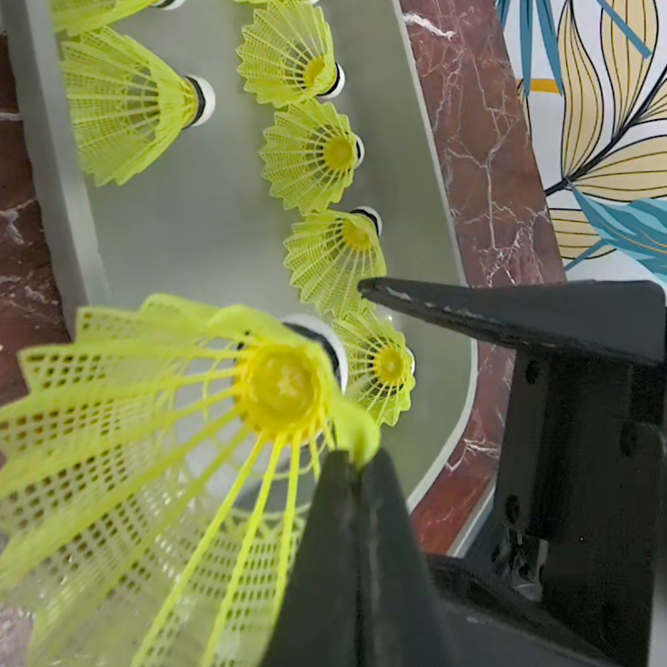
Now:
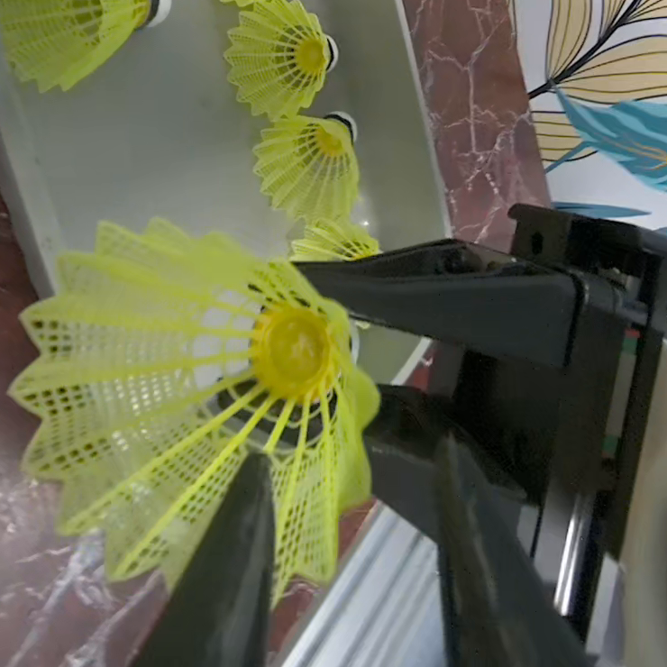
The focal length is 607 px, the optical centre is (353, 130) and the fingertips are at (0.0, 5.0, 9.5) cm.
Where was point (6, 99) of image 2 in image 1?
[75, 191]
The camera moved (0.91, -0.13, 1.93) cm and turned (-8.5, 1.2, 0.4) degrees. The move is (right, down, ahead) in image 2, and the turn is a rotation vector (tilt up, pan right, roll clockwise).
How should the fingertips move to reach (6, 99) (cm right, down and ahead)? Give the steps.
In image 1: (75, 191)
Lens distortion: small
Without the rotation = (75, 191) rotated by (8.5, -1.2, -0.4) degrees = (61, 103)
Shift in x = 61 - 6 = 55 px
Pixels from centre = 61 - 353 = -292 px
Depth = (focal length * move right - pixels from centre * move ahead) / shift = (607 * 0.91 - (-292) * 1.93) / 55 = (552.37 - (-563.56)) / 55 = 1115.93 / 55 = 20.3 cm
Right of the camera = (x - centre x) * depth / focal length = (6 - 353) * 20.3 / 607 = -11.6 cm
Down from the camera = (y - centre y) * depth / focal length = (99 - 130) * 20.3 / 607 = -1.0 cm
Offset = (right, down, depth) - fingertips = (-11.6, -1.0, 20.3) - (0.0, 5.0, 9.5) = (-11.6, -6.0, 10.8) cm
Would closing now pinch that exact spot? no
